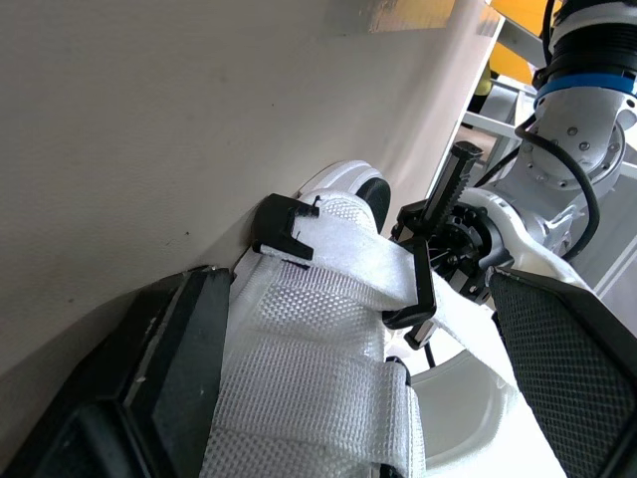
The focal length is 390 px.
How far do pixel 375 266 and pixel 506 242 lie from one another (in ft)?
0.356

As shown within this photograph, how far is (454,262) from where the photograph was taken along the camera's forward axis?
198 mm

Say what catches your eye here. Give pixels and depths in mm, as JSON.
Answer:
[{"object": "webbing", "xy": [318, 397], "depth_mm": 88}]

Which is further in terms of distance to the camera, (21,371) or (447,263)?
(447,263)

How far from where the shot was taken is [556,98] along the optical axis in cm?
23.1

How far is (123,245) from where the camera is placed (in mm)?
74

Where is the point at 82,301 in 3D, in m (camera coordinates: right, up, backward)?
(-0.043, -0.011, -0.071)

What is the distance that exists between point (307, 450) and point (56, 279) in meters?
0.058

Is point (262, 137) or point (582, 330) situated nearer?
point (582, 330)

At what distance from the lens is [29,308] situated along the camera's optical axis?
0.206ft

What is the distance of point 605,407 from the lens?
0.200ft

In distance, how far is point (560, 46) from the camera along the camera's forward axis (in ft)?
0.772

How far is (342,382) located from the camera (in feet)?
0.300

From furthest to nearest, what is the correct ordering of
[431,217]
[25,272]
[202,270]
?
1. [431,217]
2. [202,270]
3. [25,272]

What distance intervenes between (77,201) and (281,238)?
56 millimetres

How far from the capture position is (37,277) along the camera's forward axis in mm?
62

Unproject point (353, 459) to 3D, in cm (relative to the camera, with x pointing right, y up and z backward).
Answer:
(0.7, -4.5, -8.0)

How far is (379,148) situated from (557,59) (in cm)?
13.7
